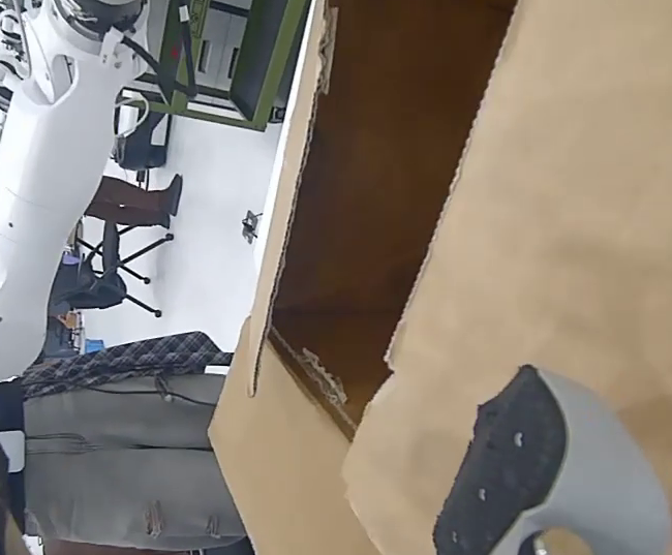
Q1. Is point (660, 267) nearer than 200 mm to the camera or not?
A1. yes

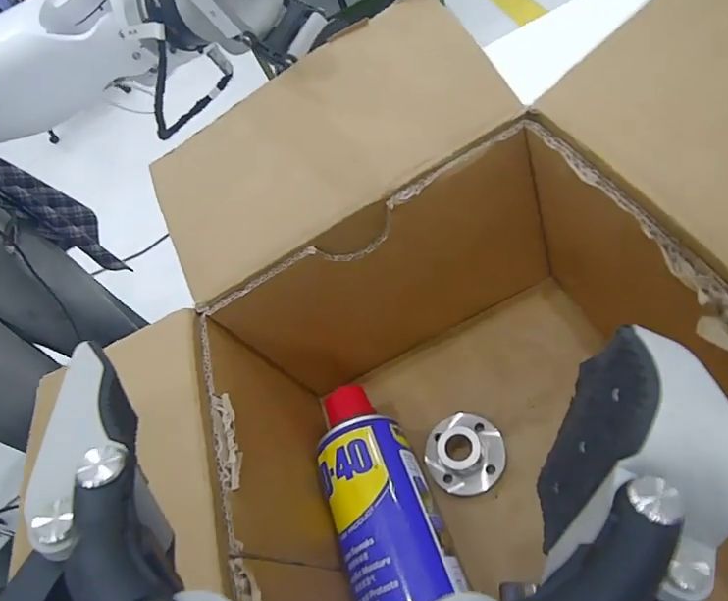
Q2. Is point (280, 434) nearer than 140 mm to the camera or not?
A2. no

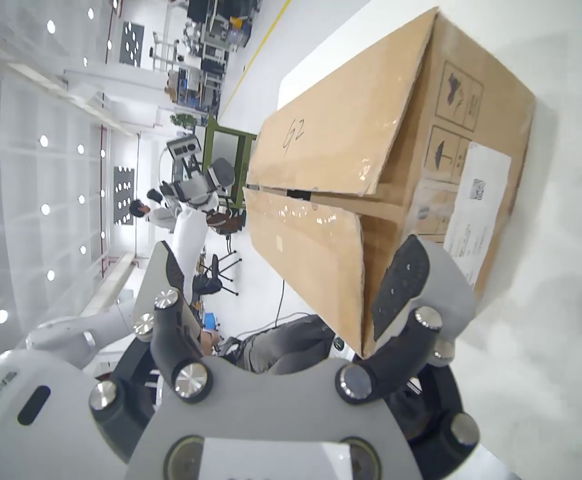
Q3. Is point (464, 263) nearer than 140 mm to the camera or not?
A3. no

